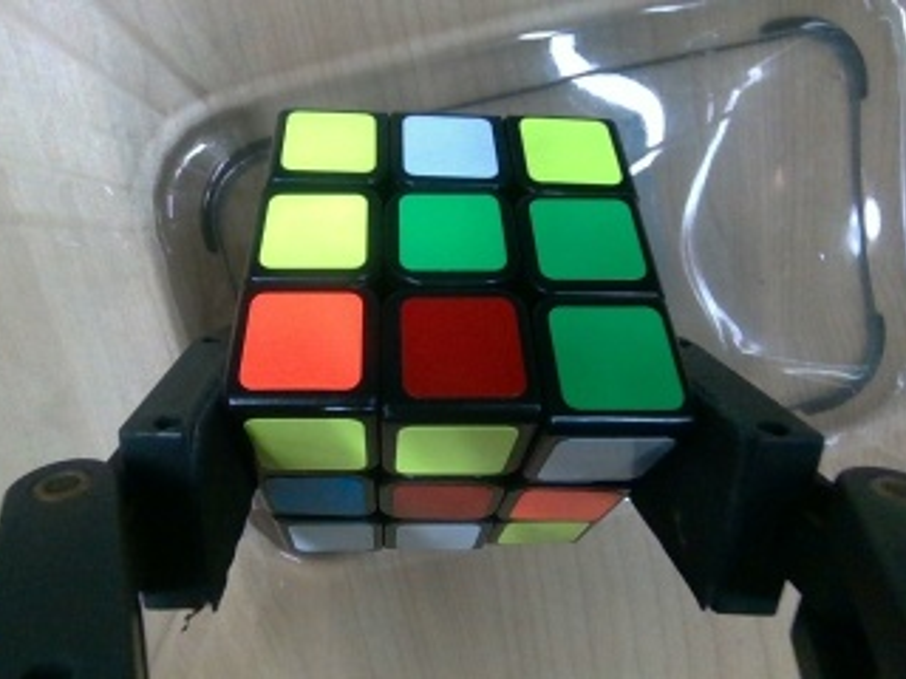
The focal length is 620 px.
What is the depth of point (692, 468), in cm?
7.8
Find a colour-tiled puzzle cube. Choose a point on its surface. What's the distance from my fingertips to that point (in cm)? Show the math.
Where the fingertips would meet: at (424, 375), depth ~ 11.2 cm
Colour-tiled puzzle cube: at (457, 380), depth ~ 7.8 cm
Ahead = object depth - fingertip depth = 7.8 - 11.2 = -3.4 cm
Right of the fingertips ~ 0.1 cm
Down from the fingertips ~ -0.1 cm
Total distance = sqrt(ahead**2 + right**2 + down**2) = sqrt((-3.4)**2 + 0.1**2 + (-0.1)**2) = 3.4 cm
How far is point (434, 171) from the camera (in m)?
0.10
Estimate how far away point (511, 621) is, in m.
0.18
